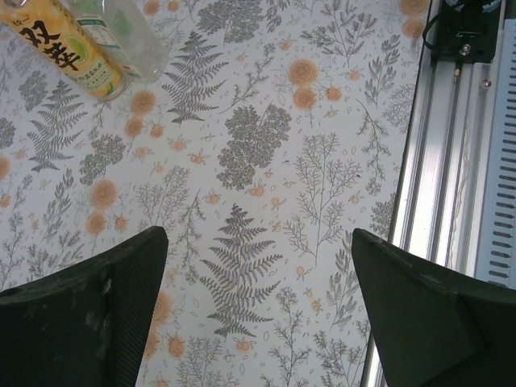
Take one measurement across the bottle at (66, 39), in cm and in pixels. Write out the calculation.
Physical size ≈ 5.5 cm
Opposite edges: (50, 59), (78, 25)
Size in pixels = √((78 - 50)² + (59 - 25)²) = 44 px
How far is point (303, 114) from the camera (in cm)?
42.1
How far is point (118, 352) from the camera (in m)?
0.099
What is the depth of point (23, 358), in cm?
6.1
